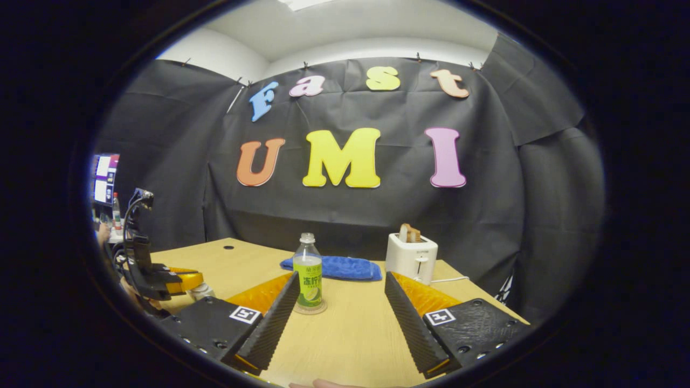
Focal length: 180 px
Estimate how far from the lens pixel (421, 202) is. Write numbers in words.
six hundred seventy-five millimetres
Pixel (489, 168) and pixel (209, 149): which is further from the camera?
pixel (209, 149)
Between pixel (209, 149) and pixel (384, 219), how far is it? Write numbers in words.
one thousand three hundred fifty-two millimetres
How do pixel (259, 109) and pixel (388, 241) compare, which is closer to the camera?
pixel (388, 241)
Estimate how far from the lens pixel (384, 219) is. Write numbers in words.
seven hundred seven millimetres
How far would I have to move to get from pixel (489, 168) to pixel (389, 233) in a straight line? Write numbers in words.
five hundred ninety-two millimetres
